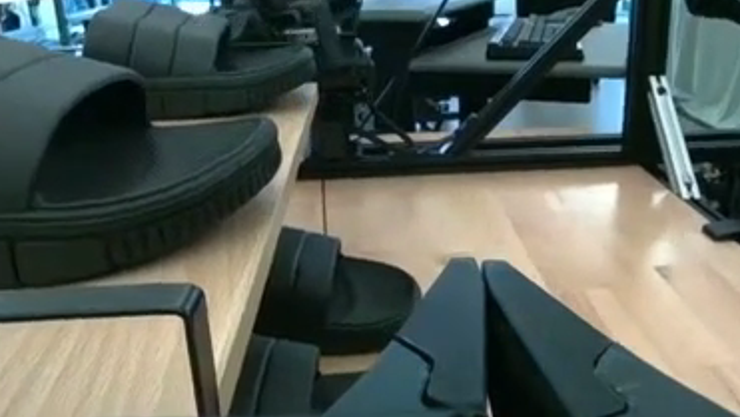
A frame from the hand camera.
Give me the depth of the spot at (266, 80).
40.7 centimetres
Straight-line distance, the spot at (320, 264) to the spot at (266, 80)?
12.5 centimetres
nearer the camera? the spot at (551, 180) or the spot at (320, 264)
the spot at (320, 264)
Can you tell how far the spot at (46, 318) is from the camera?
18.5 centimetres
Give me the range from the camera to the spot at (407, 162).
74.5 centimetres
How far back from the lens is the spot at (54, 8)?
427.0 centimetres
